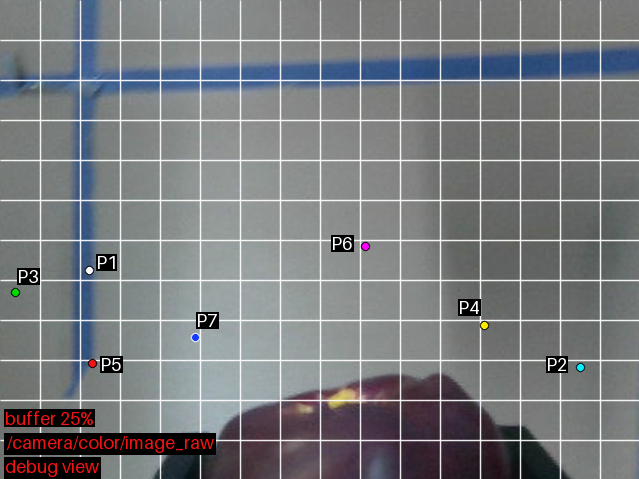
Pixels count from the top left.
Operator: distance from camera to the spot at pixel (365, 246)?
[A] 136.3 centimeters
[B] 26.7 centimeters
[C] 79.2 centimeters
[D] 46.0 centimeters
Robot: B
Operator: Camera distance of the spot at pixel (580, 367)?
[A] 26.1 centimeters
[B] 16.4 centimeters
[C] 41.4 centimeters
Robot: A
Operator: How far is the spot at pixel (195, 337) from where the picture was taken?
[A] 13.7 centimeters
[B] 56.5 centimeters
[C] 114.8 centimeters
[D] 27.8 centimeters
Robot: D
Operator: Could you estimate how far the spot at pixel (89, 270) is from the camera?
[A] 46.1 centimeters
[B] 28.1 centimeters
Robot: B
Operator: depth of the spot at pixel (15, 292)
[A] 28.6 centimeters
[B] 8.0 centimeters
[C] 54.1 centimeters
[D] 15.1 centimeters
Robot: A
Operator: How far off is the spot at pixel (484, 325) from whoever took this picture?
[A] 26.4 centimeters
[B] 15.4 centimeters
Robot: A
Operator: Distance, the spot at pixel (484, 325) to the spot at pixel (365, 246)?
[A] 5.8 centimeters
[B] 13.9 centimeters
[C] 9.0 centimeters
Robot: A
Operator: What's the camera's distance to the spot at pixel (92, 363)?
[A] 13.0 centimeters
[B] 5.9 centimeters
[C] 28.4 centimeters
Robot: C
